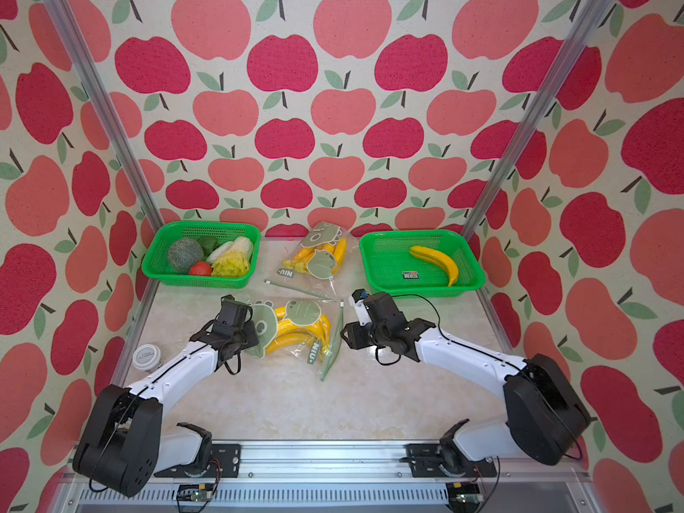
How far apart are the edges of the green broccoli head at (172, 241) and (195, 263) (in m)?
0.104
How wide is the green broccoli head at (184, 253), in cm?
11.4
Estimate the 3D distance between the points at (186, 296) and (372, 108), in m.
0.837
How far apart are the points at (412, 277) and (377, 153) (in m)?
0.441
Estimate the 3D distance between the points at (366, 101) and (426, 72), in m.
0.166
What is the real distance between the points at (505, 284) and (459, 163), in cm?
42.2
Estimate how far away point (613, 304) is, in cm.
66.7
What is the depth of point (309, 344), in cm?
85.8
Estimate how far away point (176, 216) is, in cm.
119.8
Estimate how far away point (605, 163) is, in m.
0.683
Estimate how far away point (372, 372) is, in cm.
89.2
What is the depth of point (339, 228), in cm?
112.7
